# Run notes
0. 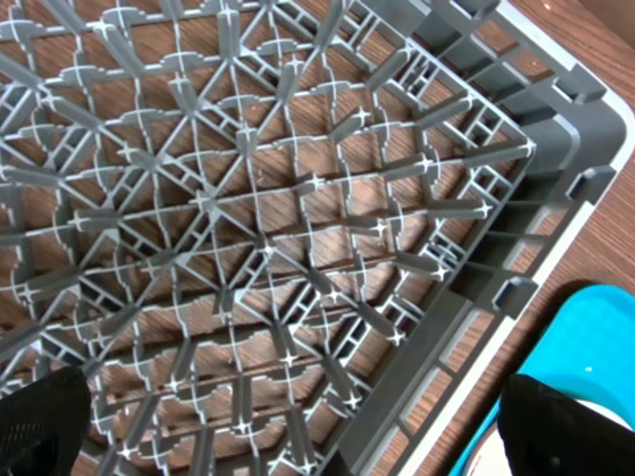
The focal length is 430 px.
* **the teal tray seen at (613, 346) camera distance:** 427 millimetres.
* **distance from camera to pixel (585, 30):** 407 millimetres.
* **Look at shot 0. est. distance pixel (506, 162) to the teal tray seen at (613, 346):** 212 millimetres.
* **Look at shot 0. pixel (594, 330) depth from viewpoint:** 422 millimetres.
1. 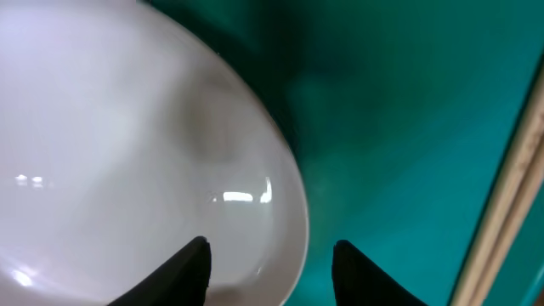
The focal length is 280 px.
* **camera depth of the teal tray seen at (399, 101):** 107 millimetres.
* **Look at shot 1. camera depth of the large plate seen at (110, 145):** 120 millimetres.
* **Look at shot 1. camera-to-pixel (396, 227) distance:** 135 millimetres.
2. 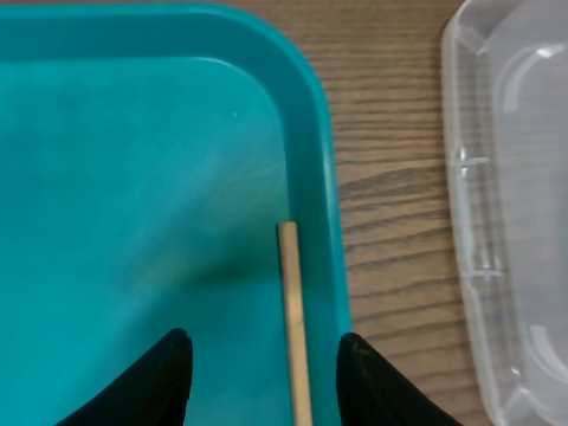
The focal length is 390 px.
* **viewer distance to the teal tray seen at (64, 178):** 148 millimetres.
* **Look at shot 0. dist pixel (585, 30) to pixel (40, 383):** 496 millimetres.
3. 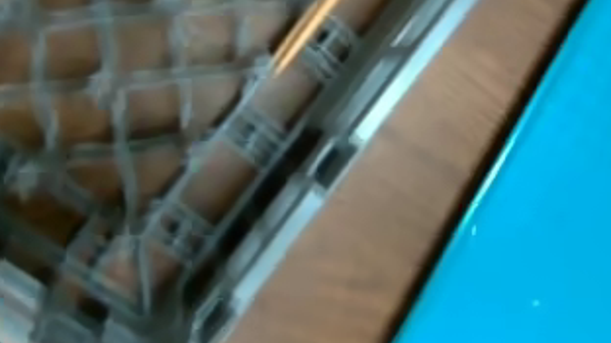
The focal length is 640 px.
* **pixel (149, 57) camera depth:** 365 millimetres.
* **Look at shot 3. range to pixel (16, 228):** 373 millimetres.
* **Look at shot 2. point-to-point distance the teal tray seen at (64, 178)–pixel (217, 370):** 97 millimetres.
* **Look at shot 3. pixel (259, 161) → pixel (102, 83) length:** 102 millimetres.
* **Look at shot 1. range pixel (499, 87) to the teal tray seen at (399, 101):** 36 millimetres.
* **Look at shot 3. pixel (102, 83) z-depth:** 364 millimetres.
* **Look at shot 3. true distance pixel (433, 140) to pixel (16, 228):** 261 millimetres.
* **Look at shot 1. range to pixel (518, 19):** 93 millimetres.
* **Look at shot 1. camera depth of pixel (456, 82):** 103 millimetres.
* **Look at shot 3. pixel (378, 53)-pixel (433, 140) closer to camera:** Pixel (378, 53).
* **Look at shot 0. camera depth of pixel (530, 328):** 414 millimetres.
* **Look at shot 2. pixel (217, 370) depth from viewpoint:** 149 millimetres.
